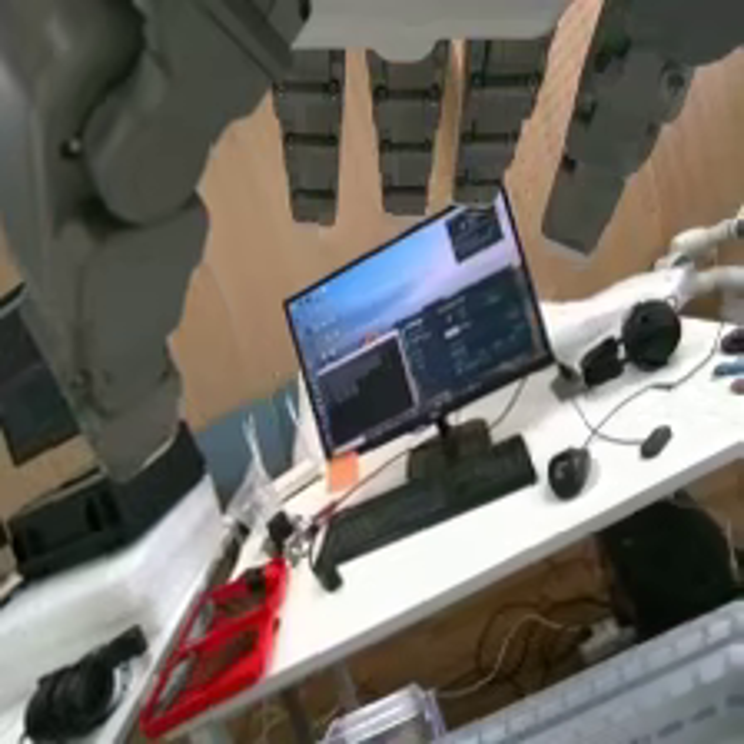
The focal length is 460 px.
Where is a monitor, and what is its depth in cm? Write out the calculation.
Pixel: (443, 317)
Edges: (303, 370), (529, 280)
Size in pixels = √((529 - 303)² + (370 - 280)²) = 243 px
Physical size ≈ 53.0 cm
Distance = focal length × physical size / size in pixels = 460 × 53.0 / 243 = 100.3 cm
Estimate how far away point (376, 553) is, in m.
0.849
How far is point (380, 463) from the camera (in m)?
1.187
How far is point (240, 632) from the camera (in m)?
0.793
